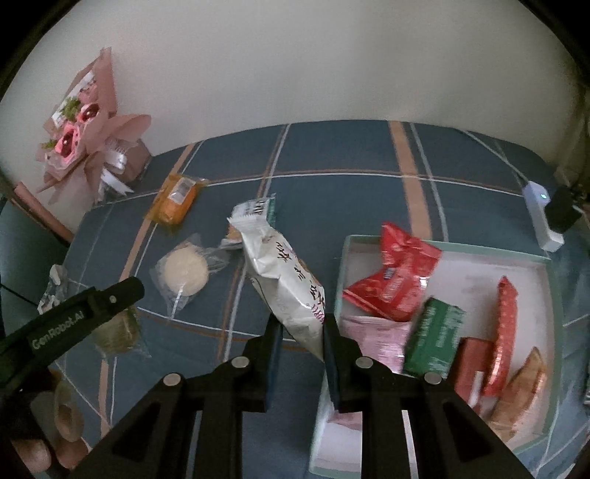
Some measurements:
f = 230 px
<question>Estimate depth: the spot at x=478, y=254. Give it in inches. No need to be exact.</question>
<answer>8 in</answer>
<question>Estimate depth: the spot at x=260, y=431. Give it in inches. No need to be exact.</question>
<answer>7 in</answer>
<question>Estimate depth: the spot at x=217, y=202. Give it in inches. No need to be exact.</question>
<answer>13 in</answer>
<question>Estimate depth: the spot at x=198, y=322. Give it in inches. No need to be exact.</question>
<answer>10 in</answer>
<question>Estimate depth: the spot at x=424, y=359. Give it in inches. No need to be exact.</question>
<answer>6 in</answer>
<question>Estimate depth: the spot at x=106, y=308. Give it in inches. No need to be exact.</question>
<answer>4 in</answer>
